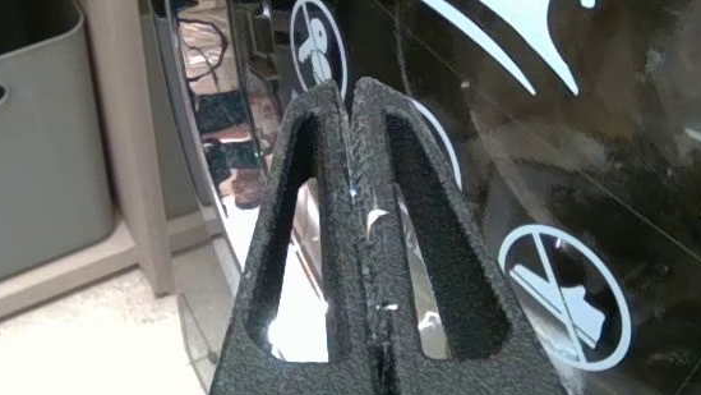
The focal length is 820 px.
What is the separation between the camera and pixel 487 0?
0.253 meters

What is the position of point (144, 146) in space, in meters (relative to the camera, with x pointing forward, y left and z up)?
(0.740, 0.192, 0.048)

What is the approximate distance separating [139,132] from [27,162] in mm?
126

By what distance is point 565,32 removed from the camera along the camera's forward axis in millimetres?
234

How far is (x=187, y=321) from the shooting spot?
0.858 metres

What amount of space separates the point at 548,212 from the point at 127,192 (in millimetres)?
643

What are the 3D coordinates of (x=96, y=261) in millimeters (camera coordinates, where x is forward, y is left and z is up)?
(887, 283, -70)

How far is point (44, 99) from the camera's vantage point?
0.720 m

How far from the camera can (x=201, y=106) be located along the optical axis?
47.3 cm

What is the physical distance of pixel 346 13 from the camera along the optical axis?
31.9cm

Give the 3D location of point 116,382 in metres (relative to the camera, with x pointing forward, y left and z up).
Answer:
(0.835, 0.243, -0.189)

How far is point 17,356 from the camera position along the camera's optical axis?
2.761 feet

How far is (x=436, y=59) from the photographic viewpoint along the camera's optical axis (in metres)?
0.281

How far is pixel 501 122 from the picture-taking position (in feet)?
0.873
